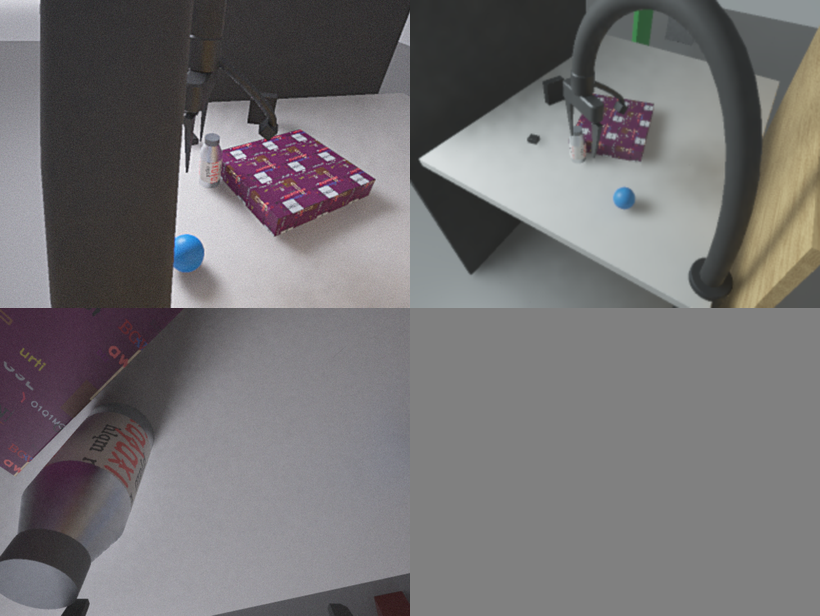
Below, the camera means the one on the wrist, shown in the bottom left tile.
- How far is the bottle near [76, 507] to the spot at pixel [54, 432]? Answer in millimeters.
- Roughly 51 mm.
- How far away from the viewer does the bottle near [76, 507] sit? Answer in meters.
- About 0.110 m from the camera.
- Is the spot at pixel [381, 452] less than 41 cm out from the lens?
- Yes.
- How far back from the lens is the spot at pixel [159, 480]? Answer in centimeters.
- Roughly 21.3 cm.
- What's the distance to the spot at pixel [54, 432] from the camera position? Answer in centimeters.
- Its depth is about 14.0 cm.
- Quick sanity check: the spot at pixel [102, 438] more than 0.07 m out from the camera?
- Yes.
